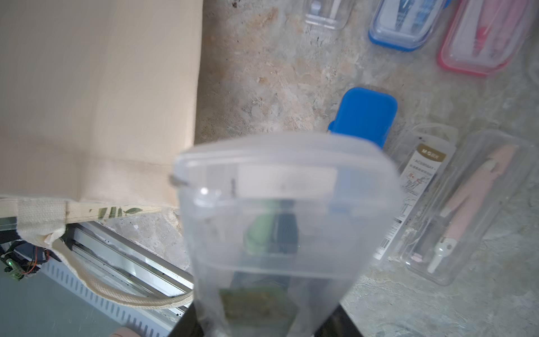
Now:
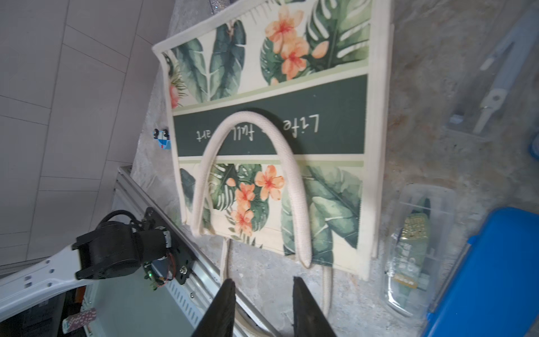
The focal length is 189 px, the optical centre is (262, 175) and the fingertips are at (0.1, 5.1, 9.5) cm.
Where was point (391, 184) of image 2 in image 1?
[270, 87]
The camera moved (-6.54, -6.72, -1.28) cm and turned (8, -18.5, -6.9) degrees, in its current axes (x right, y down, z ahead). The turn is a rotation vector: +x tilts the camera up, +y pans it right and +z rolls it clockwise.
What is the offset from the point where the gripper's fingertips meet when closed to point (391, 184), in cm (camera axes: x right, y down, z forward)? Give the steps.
Same point in image 1: (270, 87)
Lens distortion: small, but non-square pixels can throw off triangulation
Depth by eye ≈ 22.5 cm
Right of the camera ≈ 15.4 cm
Down from the camera ≈ 0.9 cm
From the fingertips = (right, down, depth) - fingertips = (15.4, 0.9, 22.5) - (0.1, 5.1, 9.5) = (15.3, -4.2, 13.0) cm
Between the fingers? no
